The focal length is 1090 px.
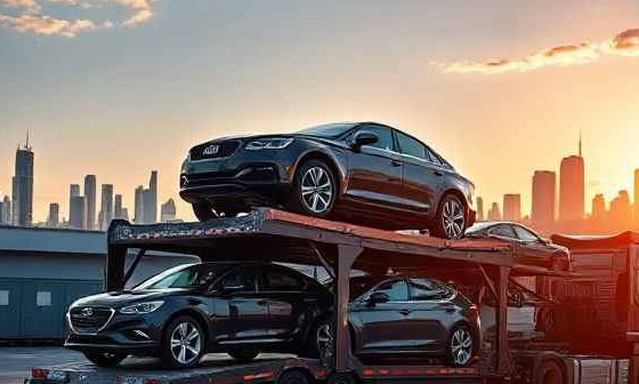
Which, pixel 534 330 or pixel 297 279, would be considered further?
pixel 534 330

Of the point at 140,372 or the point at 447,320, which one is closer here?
the point at 140,372

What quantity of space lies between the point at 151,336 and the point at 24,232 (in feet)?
105

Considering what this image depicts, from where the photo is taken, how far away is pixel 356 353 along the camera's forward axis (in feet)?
50.2

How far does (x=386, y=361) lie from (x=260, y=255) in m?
2.60

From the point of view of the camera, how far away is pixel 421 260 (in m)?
16.9

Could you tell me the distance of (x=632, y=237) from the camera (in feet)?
66.6

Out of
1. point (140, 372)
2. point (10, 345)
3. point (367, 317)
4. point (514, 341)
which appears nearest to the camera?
point (140, 372)

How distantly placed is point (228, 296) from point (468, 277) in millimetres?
5213

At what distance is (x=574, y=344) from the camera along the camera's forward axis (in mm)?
20365

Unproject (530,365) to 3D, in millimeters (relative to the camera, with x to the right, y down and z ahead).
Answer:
(3533, 2901, 18297)

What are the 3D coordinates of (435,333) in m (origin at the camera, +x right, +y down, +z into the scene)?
(1.74, 2.12, 16.42)

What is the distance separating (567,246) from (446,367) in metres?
5.45

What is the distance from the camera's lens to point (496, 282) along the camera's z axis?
1772 cm

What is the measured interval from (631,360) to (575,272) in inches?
75.4

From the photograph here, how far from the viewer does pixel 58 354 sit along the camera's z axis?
109 ft

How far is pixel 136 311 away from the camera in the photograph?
13.2 meters

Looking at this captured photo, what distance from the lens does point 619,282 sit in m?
20.2

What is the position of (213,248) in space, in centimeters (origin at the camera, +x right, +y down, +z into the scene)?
(-153, 82, 1582)

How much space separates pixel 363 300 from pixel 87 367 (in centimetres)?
399

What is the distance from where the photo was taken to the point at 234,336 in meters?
13.9

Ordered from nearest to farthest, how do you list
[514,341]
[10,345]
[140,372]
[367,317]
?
[140,372] → [367,317] → [514,341] → [10,345]

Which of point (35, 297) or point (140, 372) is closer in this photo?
point (140, 372)
